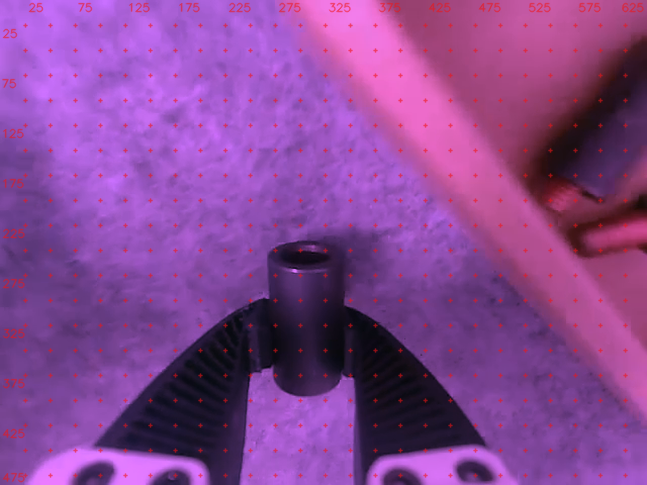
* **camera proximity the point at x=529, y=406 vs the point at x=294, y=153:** The point at x=294, y=153
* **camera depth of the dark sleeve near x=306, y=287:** 0.103 m
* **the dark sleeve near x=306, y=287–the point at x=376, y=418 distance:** 0.032 m
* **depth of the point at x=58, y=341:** 0.134 m
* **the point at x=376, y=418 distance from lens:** 0.088 m
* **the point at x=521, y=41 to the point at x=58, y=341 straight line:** 0.149 m
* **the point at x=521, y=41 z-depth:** 0.107 m
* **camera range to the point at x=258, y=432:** 0.149 m
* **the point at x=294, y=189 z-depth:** 0.120 m
